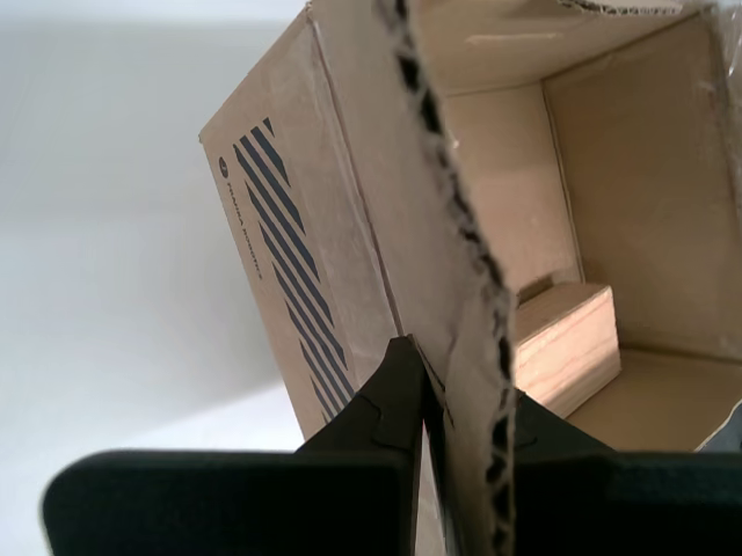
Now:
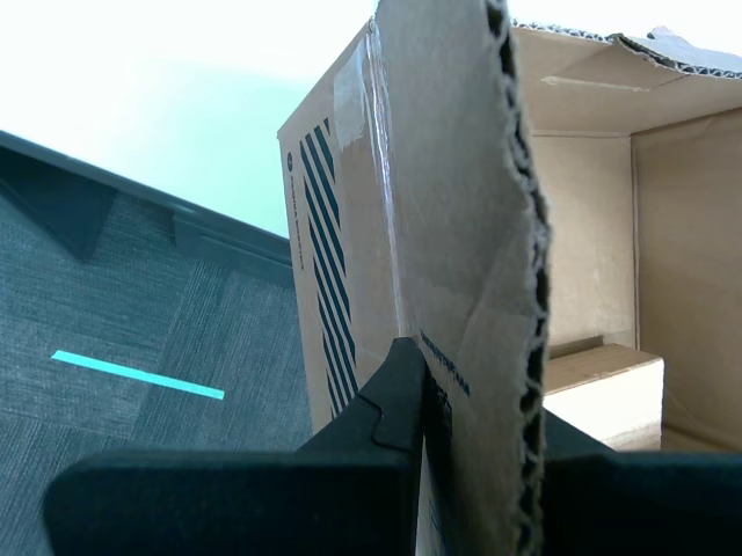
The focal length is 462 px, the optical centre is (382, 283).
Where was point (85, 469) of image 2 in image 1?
on the gripper
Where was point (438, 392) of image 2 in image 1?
on the gripper
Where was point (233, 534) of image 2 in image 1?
on the gripper
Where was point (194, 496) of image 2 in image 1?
on the gripper
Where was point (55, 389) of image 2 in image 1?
out of view
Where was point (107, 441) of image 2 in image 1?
hidden
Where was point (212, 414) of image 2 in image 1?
hidden
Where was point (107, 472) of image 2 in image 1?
on the gripper
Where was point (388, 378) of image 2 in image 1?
on the gripper
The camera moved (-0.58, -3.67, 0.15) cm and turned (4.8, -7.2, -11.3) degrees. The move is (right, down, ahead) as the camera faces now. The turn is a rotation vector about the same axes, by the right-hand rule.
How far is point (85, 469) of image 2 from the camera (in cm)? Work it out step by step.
In image 1: it moves with the camera, so can't triangulate
Estimated depth: about 3.5 cm
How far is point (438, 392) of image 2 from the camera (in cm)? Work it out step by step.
In image 1: it moves with the camera, so can't triangulate
Estimated depth: about 8.6 cm
